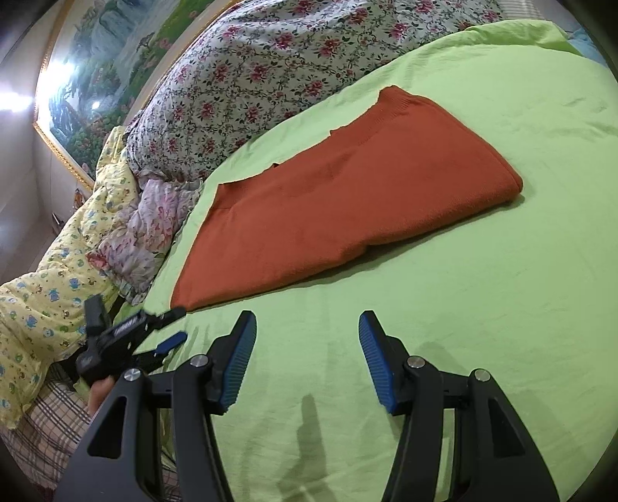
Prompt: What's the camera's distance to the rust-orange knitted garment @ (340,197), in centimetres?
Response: 24.8 cm

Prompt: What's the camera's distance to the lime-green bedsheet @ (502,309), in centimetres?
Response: 9.8 cm

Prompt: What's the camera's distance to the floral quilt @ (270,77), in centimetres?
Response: 43.2 cm

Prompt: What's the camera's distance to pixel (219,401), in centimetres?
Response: 6.3 cm

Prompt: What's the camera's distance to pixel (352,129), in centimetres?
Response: 33.6 cm

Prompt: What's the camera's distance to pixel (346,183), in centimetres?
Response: 25.7 cm

